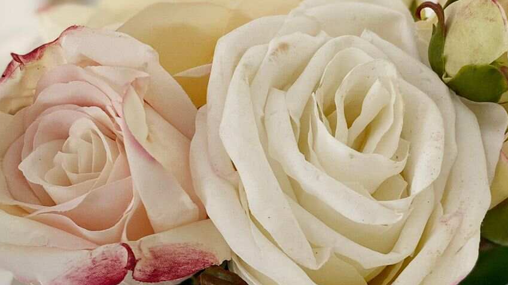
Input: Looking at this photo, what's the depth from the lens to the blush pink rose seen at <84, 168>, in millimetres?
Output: It's roughly 463 millimetres from the lens.
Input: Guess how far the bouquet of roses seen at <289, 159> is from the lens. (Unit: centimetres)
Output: Roughly 44.9 centimetres from the viewpoint.
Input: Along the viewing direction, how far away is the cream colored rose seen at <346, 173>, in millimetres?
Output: Somewhere near 453 millimetres.
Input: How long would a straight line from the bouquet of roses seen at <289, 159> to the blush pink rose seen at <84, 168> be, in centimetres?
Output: Somewhere around 6.0 centimetres.
